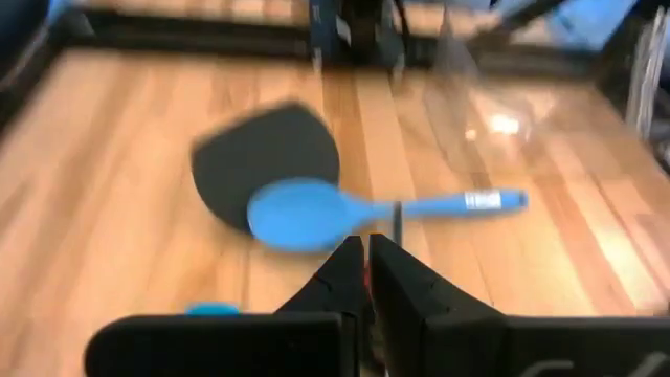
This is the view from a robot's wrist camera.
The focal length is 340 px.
Tell me the distance from the camera to the surface at (616, 80). Measure in cm. Just the number.
43.5
How far back from the lens is the surface at (284, 190) in cm? Just the number.
28.5
Is the surface at (109, 288) more than 50 cm from where the picture was taken?
No
